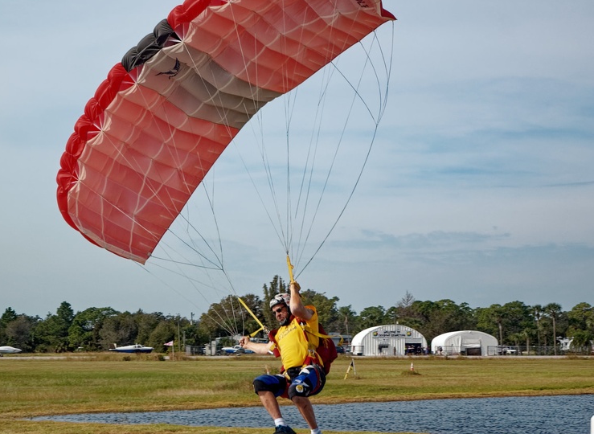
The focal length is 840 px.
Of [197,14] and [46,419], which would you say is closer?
[197,14]

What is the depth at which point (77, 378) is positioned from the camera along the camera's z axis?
4391cm

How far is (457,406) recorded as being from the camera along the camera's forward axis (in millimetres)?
26746

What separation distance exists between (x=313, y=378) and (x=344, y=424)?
1115cm

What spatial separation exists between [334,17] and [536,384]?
27.3 meters

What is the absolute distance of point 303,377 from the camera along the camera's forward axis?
412 inches

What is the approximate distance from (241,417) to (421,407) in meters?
6.09

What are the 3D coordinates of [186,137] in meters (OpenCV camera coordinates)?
(-1.91, -1.37, 14.63)

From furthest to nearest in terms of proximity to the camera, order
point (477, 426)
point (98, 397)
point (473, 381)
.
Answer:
point (473, 381) > point (98, 397) > point (477, 426)

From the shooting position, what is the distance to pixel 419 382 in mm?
38878

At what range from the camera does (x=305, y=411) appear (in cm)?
1067

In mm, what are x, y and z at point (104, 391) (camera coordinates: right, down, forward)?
(-7653, 6929, 33681)

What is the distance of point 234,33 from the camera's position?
13.3m

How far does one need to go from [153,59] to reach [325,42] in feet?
9.60

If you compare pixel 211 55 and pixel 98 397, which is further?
pixel 98 397

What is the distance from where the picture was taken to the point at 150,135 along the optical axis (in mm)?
14225

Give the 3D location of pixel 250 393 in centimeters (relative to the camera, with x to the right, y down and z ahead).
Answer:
(-176, 667, 3194)

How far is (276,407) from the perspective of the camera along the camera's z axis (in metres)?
10.7

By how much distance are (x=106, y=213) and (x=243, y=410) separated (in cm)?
1256

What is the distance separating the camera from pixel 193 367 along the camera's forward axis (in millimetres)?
56948

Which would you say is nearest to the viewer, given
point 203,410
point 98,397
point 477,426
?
point 477,426

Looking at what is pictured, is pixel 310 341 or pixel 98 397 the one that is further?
pixel 98 397

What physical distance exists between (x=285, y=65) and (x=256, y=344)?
522cm
